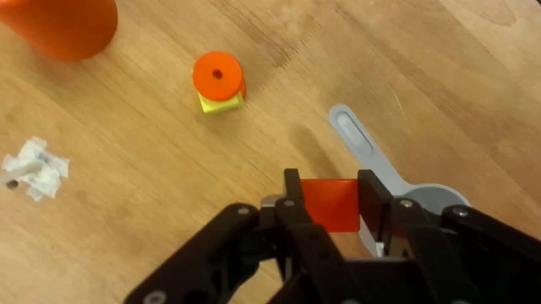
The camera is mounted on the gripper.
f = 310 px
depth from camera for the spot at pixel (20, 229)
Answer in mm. 262 mm
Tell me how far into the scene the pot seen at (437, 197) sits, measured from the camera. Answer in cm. 25.4 cm
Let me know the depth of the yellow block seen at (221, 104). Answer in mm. 237 mm
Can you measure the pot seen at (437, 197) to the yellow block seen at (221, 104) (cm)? 19.0 cm
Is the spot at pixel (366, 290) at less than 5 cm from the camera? no
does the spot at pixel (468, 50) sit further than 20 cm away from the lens yes
